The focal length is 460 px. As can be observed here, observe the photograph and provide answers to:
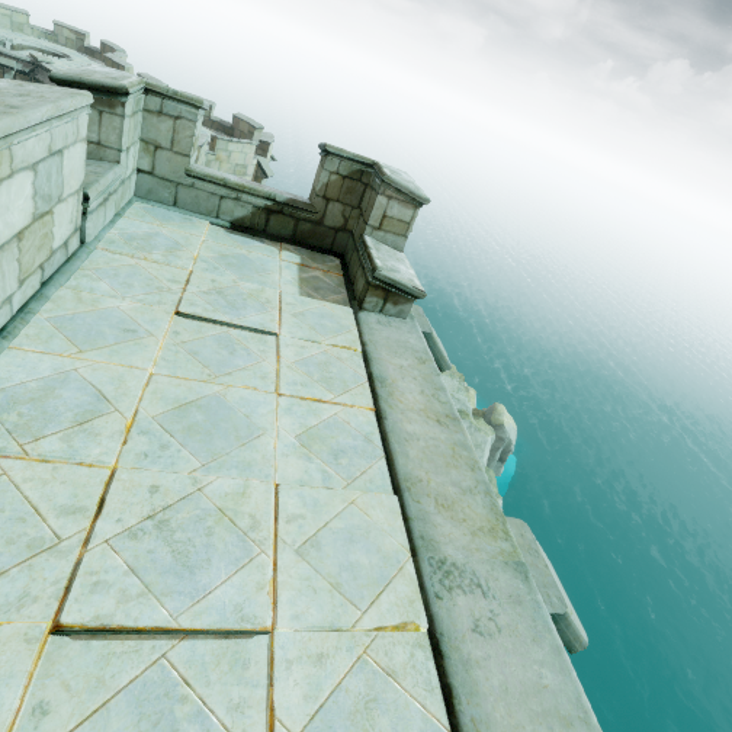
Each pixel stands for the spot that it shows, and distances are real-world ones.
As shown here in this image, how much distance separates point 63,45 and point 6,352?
44669mm

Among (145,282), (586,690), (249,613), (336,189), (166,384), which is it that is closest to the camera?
(249,613)

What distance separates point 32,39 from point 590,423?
71.8 meters

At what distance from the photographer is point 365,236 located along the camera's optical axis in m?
5.75

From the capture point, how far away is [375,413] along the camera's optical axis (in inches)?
156

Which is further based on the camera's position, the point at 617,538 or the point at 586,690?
the point at 617,538

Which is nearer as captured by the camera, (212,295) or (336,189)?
(212,295)

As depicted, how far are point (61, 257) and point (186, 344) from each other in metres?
1.36

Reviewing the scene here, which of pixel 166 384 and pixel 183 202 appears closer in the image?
pixel 166 384

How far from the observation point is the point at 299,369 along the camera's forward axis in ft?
13.4

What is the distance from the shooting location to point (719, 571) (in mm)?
44199

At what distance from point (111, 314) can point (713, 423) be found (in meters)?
96.5

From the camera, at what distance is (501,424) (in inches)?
1368

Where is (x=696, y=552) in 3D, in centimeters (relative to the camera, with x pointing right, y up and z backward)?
(3216, -1794, -4559)

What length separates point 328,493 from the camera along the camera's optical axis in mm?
3097

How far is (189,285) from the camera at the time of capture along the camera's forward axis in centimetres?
453

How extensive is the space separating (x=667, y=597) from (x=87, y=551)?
168ft

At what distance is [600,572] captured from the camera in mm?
41741

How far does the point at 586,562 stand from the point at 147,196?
154ft

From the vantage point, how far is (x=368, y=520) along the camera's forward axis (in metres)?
3.03

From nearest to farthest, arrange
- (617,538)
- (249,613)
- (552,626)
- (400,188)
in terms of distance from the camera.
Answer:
(249,613) → (552,626) → (400,188) → (617,538)

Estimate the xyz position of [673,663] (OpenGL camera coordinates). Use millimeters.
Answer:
(25676, -24556, -39968)

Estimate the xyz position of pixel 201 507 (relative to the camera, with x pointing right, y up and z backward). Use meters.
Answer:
(-0.92, -0.78, -2.71)
